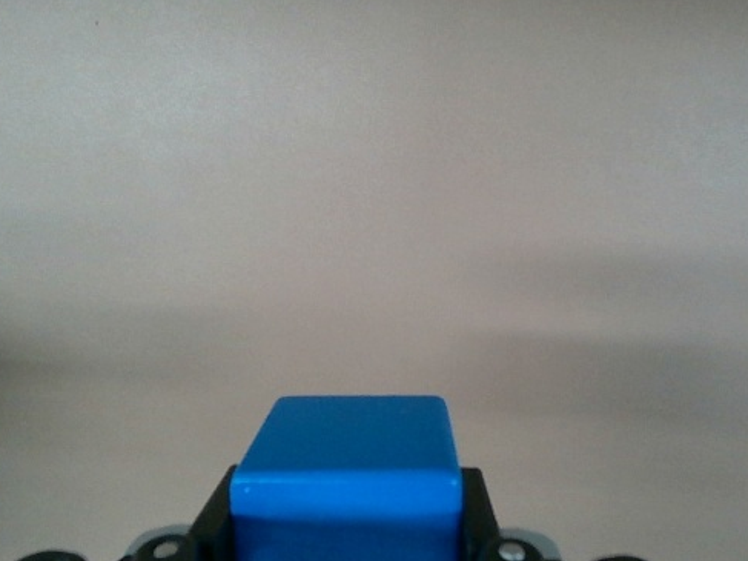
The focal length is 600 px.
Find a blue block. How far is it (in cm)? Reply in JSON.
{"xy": [349, 481], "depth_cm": 12.9}
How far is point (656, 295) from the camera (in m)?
0.42
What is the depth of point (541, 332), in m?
0.43
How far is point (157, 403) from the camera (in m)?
0.45
